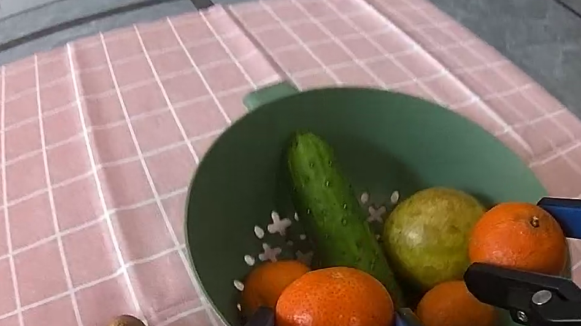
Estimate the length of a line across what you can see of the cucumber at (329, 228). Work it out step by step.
True span ~ 3.3 cm
Endpoints: (310, 238), (364, 212)
Apparent span = sqrt((364 - 310)**2 + (238 - 212)**2) = 60 px
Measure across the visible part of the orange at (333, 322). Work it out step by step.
True span ~ 3.3 cm
Endpoints: (275, 322), (392, 322)
Apparent span = 392 - 275 = 117 px
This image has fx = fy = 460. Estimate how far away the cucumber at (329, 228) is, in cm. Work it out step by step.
Distance from the camera = focal length * true span / apparent span = 460 * 3.3 / 60 = 25.3 cm
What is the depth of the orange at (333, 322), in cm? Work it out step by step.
Distance from the camera = focal length * true span / apparent span = 460 * 3.3 / 117 = 13.0 cm
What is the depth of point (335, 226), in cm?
24.2
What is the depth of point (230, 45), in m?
0.423
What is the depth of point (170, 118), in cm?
34.6
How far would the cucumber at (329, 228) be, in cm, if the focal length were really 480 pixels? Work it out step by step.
Distance from the camera = focal length * true span / apparent span = 480 * 3.3 / 60 = 26.4 cm
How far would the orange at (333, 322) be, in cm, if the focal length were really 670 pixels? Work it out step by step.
Distance from the camera = focal length * true span / apparent span = 670 * 3.3 / 117 = 18.9 cm
